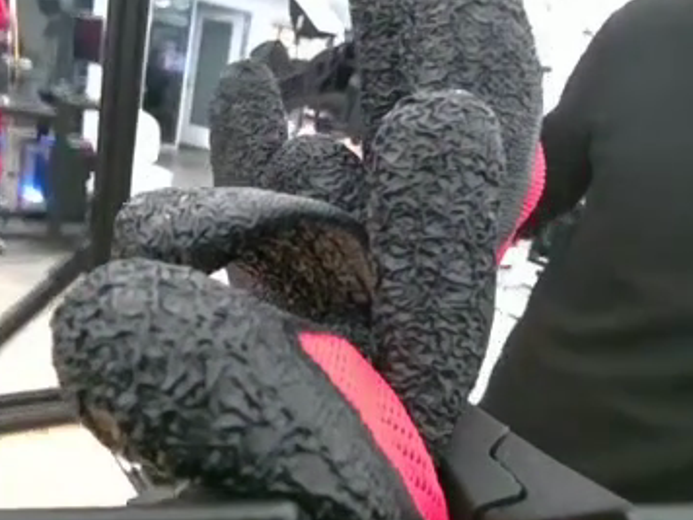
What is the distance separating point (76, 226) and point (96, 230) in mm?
3658

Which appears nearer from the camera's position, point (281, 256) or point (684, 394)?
point (281, 256)

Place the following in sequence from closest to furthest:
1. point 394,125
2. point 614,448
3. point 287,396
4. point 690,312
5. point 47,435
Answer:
point 287,396, point 394,125, point 690,312, point 614,448, point 47,435

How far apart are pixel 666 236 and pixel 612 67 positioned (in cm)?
18.2

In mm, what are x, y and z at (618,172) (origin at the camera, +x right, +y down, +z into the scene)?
(267, -86, 645)

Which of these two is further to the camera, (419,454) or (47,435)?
(47,435)

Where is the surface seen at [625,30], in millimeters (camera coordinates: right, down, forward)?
(279, -230, 657)

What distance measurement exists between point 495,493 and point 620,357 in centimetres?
64.5

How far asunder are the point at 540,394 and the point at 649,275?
174 mm

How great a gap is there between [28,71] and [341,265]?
16.128 feet

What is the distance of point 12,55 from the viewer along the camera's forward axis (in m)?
4.205

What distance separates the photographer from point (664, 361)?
0.621 metres

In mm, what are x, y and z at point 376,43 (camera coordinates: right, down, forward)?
(5, -35, 105)

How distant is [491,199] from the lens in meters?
0.081

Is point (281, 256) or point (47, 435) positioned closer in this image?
point (281, 256)

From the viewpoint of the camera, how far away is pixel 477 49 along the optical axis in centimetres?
9.6

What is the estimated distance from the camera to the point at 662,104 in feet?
2.022

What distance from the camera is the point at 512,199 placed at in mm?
90

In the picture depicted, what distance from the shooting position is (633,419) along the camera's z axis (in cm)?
63.8

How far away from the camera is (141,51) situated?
69.0 cm

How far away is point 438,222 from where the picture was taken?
7.9 centimetres

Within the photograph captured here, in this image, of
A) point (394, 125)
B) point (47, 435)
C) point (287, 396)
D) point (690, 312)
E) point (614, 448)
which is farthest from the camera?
point (47, 435)

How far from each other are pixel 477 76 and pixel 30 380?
87.5 centimetres
